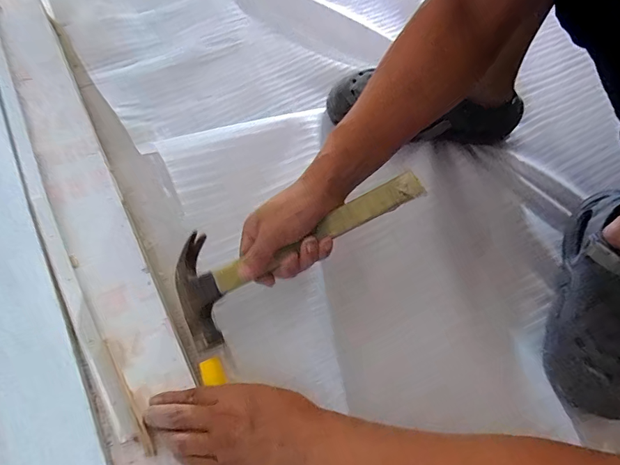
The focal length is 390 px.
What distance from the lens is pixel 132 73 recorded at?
0.634 m

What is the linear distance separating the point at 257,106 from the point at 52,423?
505 mm

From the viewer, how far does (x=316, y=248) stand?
0.416 metres

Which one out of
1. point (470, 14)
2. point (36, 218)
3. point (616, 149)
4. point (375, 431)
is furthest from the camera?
point (616, 149)

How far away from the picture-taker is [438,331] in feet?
1.586

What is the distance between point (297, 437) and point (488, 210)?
40.9 centimetres

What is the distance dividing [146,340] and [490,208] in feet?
1.604

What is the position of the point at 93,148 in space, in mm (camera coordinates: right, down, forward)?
(-300, -116, 541)

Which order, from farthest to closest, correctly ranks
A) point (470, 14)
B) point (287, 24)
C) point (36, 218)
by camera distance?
point (287, 24), point (36, 218), point (470, 14)

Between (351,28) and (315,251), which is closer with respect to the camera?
(315,251)

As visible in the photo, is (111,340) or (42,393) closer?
(42,393)

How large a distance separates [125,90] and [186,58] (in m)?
0.122

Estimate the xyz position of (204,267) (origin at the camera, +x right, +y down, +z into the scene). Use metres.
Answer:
(-0.130, 0.043, 0.480)

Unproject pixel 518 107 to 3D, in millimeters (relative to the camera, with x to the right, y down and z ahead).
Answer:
(323, -194, 605)

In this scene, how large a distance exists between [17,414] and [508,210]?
59.4 cm

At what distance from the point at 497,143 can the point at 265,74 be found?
1.312 ft

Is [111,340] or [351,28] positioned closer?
[111,340]

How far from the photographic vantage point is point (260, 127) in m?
0.555

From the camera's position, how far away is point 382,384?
1.513 feet

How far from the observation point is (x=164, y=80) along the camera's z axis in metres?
0.637

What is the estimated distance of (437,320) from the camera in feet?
1.612

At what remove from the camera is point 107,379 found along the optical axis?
1.317 feet

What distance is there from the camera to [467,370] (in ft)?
1.514
